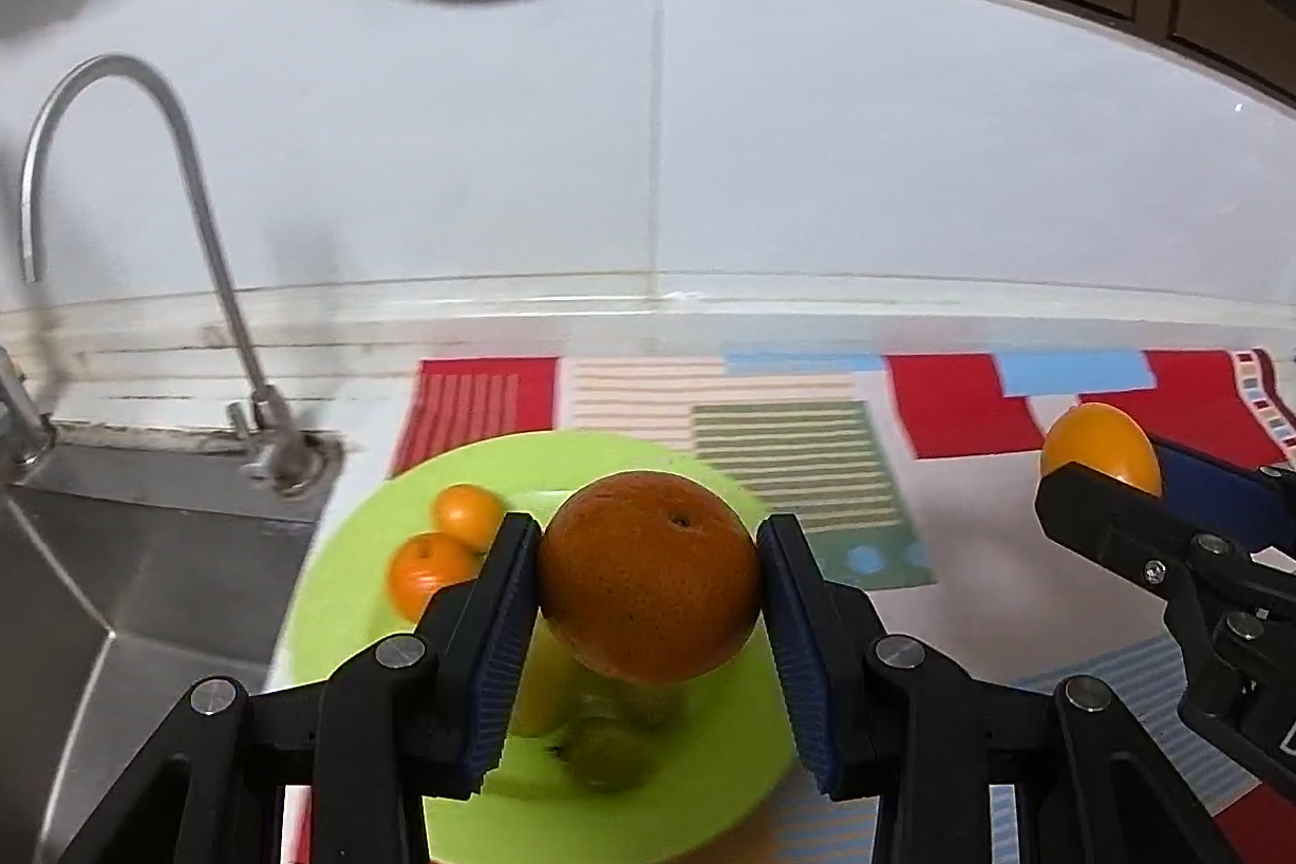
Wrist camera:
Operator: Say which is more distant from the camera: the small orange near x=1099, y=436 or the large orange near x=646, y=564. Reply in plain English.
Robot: My answer is the small orange.
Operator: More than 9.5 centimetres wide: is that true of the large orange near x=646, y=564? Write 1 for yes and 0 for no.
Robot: 0
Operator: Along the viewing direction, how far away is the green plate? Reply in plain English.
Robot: The green plate sits about 17.7 centimetres away.
